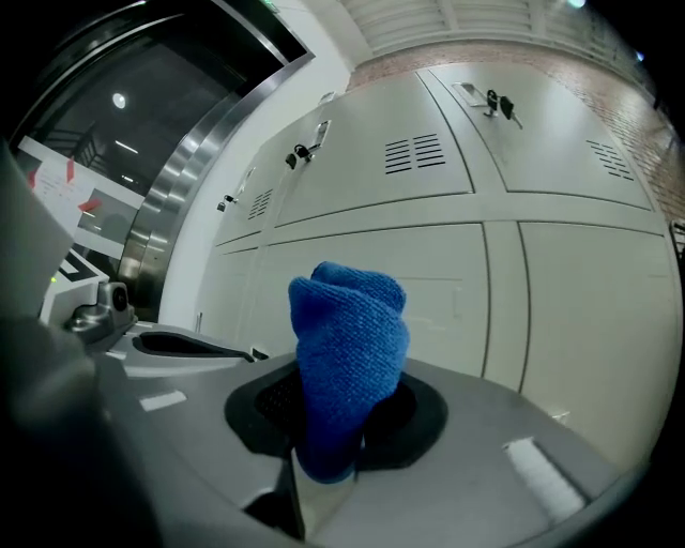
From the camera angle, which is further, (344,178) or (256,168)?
(256,168)

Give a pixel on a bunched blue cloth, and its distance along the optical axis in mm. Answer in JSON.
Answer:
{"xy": [348, 353], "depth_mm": 55}

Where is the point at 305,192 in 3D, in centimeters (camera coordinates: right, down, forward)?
(-5.6, -12.2, 22.9)

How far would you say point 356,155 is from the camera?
19.8 cm

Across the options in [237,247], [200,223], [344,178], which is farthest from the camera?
[200,223]

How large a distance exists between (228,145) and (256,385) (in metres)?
0.744

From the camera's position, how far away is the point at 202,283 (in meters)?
0.376

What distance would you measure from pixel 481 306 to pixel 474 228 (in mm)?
61

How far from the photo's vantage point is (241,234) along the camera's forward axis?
1.012 ft

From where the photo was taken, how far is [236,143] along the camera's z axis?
0.451 metres

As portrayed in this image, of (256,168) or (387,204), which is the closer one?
(387,204)

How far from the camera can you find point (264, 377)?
6.3 cm

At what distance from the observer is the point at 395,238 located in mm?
138

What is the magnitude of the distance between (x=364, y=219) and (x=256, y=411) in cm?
16.5

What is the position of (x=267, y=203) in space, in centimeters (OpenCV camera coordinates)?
(-14.7, -13.3, 28.5)

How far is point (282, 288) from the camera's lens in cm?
19.4

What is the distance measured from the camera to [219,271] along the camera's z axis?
0.321 meters

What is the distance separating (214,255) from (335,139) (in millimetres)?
410
